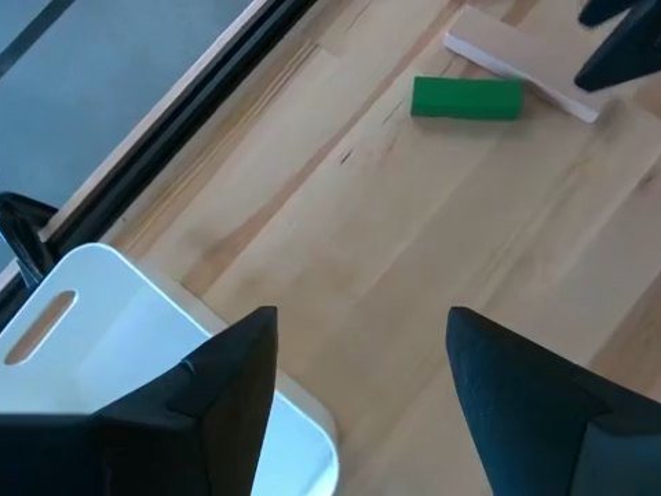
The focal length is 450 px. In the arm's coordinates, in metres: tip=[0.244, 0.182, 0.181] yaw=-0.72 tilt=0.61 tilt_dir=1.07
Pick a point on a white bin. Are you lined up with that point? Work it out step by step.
White bin: pixel (126, 331)
Spot straight below the gripper: (390, 350)
Gap right in the picture ≈ -0.190 m
Gap up in the picture ≈ 0.015 m
Picture right, in the arm's axes = (cos(yaw), sin(yaw)) = (cos(-0.72), sin(-0.72)) = (0.752, -0.659)
Picture up, in the arm's axes = (-sin(yaw), cos(yaw)) = (0.659, 0.752)
Move = gap right × picture right + gap up × picture up = -0.190 × (0.752, -0.659) + 0.015 × (0.659, 0.752) = (-0.133, 0.136) m
Goal = tip + move = (0.244, 0.182) + (-0.133, 0.136) = (0.111, 0.318) m
Distance to move = √((-0.133)² + 0.136²) = 0.190 m
Lined up (within 0.02 m)? 0.190 ≥ 0.02, so no
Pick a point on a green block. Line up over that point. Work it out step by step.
Green block: pixel (459, 98)
Spot straight below the gripper: (390, 350)
Gap right in the picture ≈ 0.054 m
Gap up in the picture ≈ 0.171 m
Picture right, in the arm's axes = (cos(yaw), sin(yaw)) = (cos(-0.72), sin(-0.72)) = (0.752, -0.659)
Picture up, in the arm's axes = (-sin(yaw), cos(yaw)) = (0.659, 0.752)
Move = gap right × picture right + gap up × picture up = 0.054 × (0.752, -0.659) + 0.171 × (0.659, 0.752) = (0.153, 0.093) m
Goal = tip + move = (0.244, 0.182) + (0.153, 0.093) = (0.397, 0.275) m
Distance to move = √(0.153² + 0.093²) = 0.179 m
Lined up already (within 0.02 m)? 0.179 ≥ 0.02, so no
